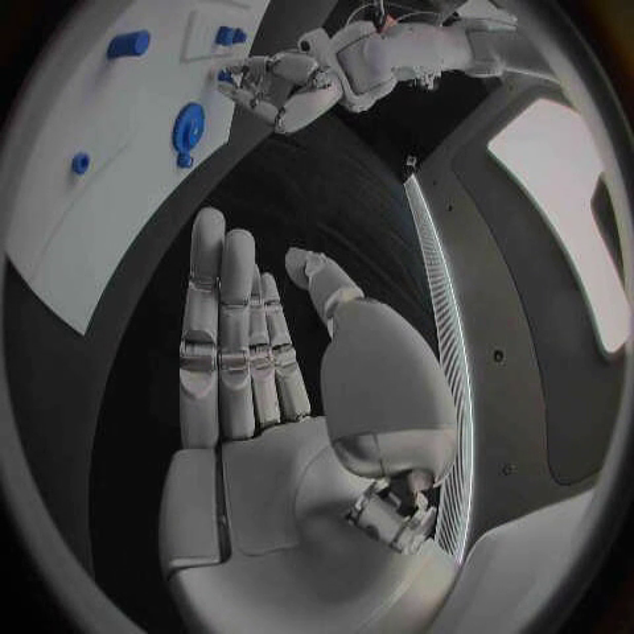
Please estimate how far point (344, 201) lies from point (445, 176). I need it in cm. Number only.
163
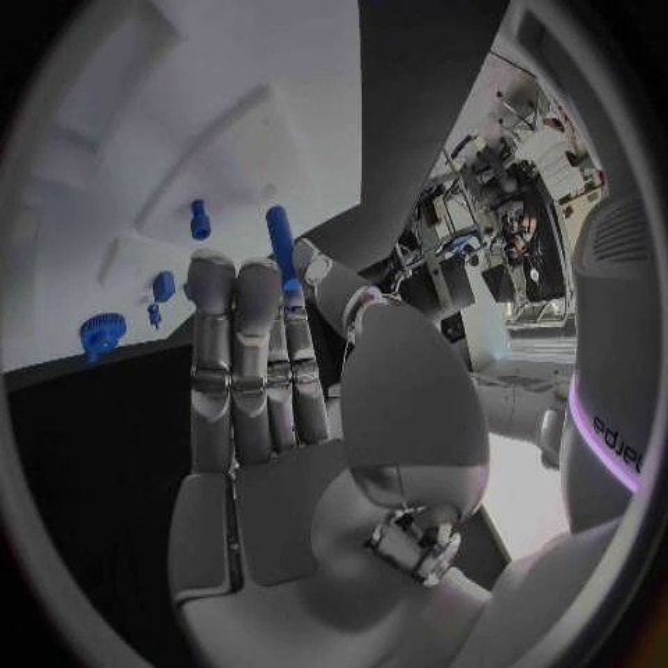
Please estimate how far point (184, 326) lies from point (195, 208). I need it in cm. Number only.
30
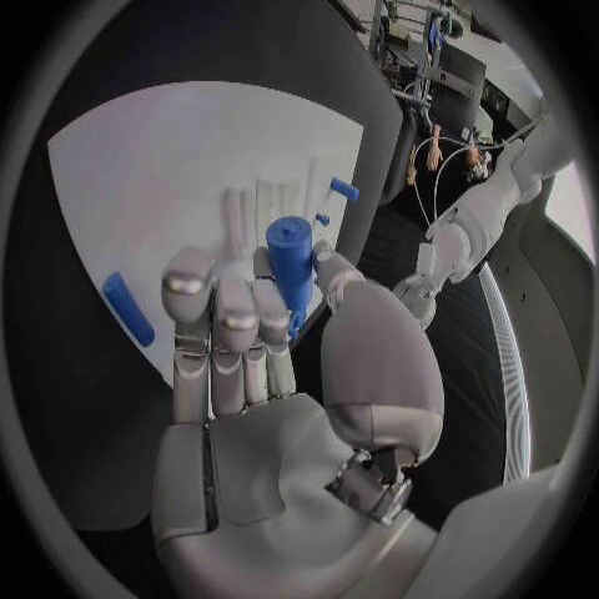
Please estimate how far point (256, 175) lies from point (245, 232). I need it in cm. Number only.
5
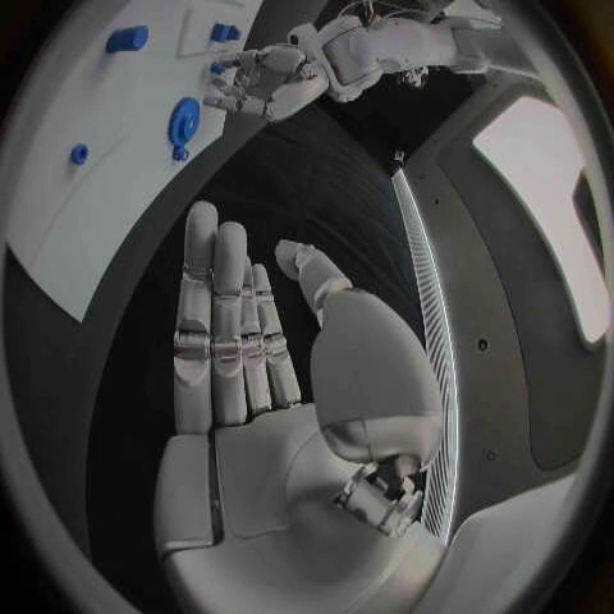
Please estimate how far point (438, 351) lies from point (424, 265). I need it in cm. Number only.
79
